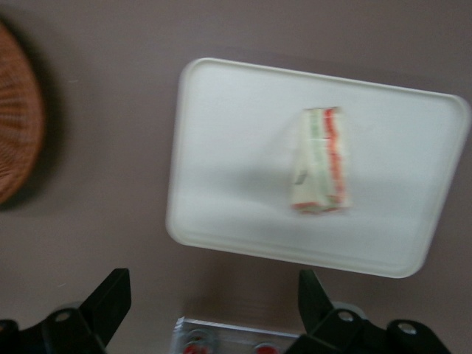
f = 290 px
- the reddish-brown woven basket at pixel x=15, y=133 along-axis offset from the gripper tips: 10.0 inches
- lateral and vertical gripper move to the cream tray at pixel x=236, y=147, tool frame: 0.4 inches right / 2.3 inches up
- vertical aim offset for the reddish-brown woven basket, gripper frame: 3.1 inches up
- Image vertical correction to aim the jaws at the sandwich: Up
